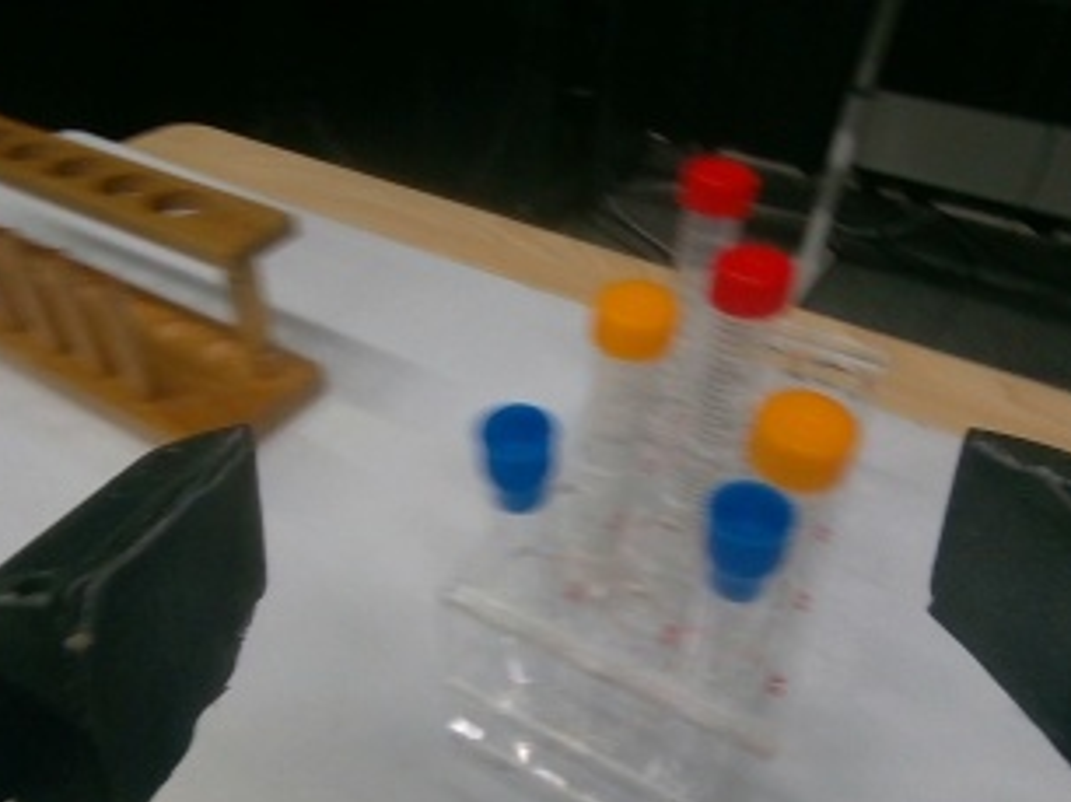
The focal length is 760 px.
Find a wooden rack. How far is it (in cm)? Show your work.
Location: (190, 376)
Edges: (43, 373), (114, 160)
Span in the image = √((114 − 43)² + (373 − 160)²) = 225 px
Actual span ≈ 9.6 cm
Depth = focal length × actual span / span in the image = 760 × 9.6 / 225 = 32.4 cm
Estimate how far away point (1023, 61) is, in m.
1.57
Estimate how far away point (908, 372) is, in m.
0.40
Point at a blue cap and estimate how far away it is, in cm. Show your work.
Location: (750, 513)
Edges: (750, 481), (750, 600)
Span in the image = 600 − 481 = 119 px
Actual span ≈ 2.3 cm
Depth = focal length × actual span / span in the image = 760 × 2.3 / 119 = 14.7 cm
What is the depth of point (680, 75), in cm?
204.3
